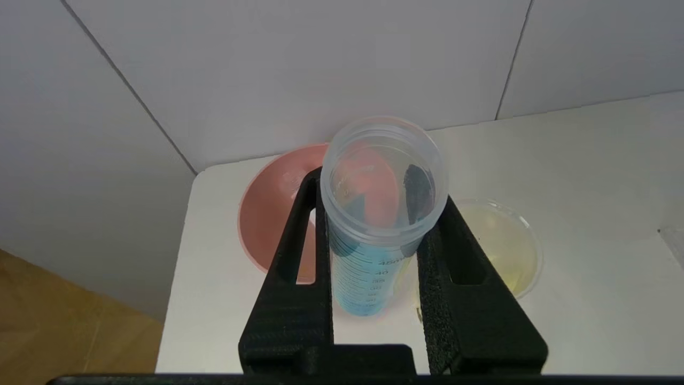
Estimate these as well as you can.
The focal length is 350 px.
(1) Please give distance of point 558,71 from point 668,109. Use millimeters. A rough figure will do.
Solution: 155 mm
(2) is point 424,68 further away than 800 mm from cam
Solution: No
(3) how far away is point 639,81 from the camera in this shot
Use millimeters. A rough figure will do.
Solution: 402 mm
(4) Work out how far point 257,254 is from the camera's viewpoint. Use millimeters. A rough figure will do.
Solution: 300 mm
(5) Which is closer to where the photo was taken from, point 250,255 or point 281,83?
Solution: Point 250,255
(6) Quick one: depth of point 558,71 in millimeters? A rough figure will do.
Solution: 378 mm
